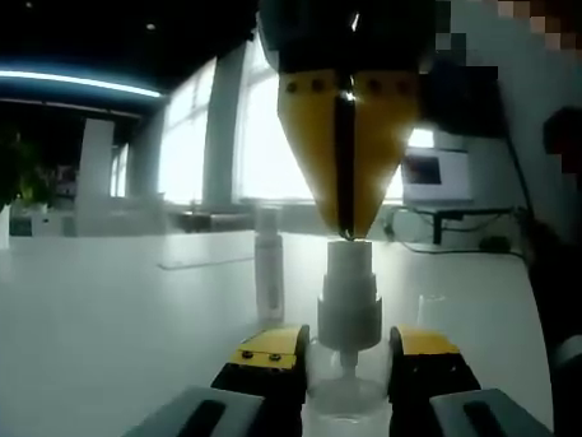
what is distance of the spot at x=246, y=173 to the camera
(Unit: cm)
234.9 centimetres
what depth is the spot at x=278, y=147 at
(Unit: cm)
207.3 centimetres
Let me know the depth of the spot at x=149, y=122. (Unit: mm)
4445 millimetres
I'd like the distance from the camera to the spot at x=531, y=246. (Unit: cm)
74.4 centimetres
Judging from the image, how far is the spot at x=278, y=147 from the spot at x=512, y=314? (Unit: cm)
200.1 centimetres
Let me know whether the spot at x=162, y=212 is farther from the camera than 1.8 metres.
no
